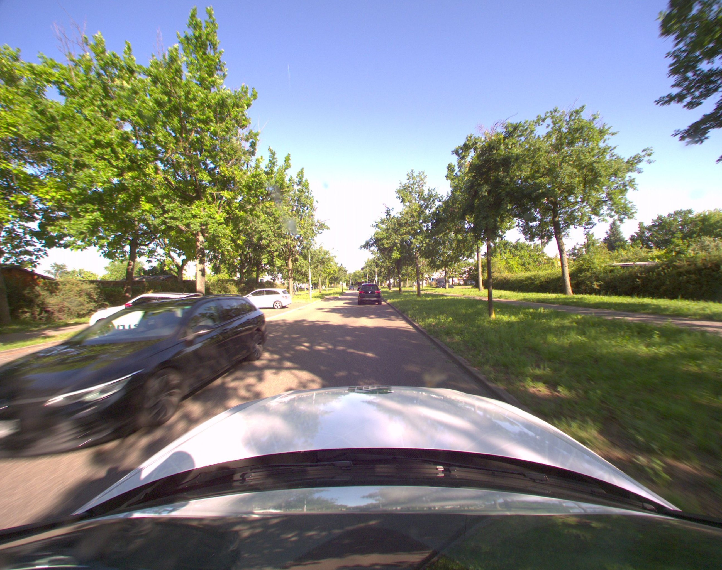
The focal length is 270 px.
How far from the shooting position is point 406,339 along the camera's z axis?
24.9 ft

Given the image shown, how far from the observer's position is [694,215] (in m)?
59.1

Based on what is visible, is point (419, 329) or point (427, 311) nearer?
point (419, 329)

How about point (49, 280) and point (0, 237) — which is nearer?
point (0, 237)

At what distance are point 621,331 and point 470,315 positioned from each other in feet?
14.7

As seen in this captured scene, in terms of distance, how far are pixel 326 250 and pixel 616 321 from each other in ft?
136

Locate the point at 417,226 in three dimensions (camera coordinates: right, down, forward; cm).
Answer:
(401, -436, 2084)

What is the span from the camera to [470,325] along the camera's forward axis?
8107mm

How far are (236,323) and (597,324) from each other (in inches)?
347

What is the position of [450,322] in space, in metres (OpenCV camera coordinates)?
(2.66, 1.20, 8.53)

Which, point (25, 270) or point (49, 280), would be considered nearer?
point (25, 270)

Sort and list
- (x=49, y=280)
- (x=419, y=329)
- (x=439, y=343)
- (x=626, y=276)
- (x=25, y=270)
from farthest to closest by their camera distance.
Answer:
(x=626, y=276)
(x=49, y=280)
(x=25, y=270)
(x=419, y=329)
(x=439, y=343)

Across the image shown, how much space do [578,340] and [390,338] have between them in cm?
431

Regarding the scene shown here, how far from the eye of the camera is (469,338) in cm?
623

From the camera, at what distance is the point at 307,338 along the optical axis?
813cm

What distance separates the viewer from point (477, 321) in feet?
27.7

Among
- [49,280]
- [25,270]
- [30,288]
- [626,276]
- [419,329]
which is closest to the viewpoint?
[419,329]

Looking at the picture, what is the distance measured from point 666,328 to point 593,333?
4.98ft

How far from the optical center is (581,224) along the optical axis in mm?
17910

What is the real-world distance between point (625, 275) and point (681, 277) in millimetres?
4376

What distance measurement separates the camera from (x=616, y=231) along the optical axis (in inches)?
2733

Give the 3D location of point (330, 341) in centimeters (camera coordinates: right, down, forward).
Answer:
(-98, 159, 746)

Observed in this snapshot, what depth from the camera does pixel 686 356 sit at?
13.1 ft
